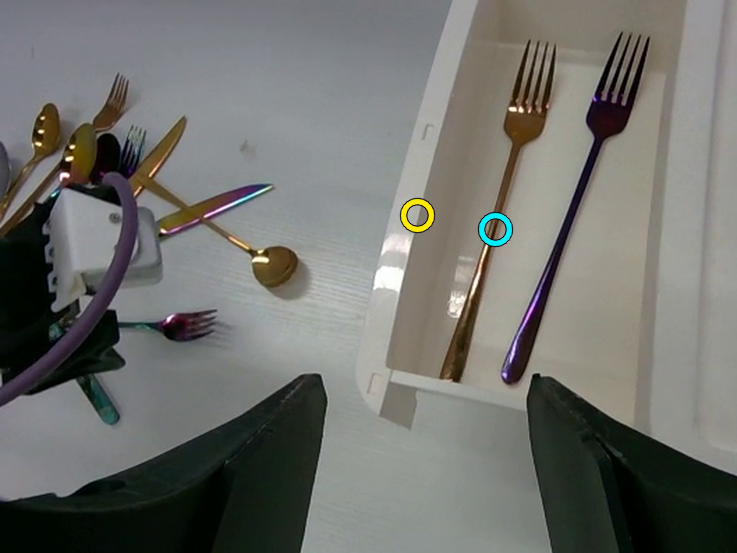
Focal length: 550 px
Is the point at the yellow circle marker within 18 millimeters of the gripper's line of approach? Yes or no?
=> no
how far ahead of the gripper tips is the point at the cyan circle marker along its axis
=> 155 millimeters
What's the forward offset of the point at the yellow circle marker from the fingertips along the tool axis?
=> 116 millimeters
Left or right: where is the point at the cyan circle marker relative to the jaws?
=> right
